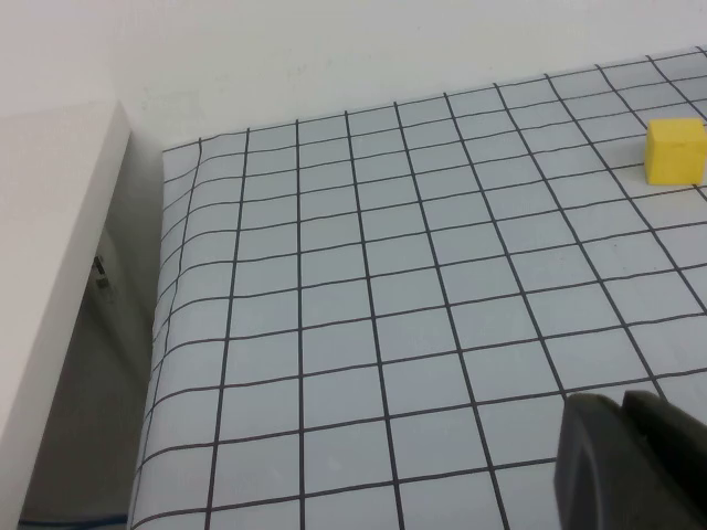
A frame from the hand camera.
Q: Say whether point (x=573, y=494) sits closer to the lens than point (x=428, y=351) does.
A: Yes.
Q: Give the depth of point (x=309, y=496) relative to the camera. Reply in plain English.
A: Approximately 0.37 metres.
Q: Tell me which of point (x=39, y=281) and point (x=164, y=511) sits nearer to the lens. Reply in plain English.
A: Should be point (x=164, y=511).
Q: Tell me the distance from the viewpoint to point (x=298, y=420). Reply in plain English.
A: I'd estimate 0.41 metres.
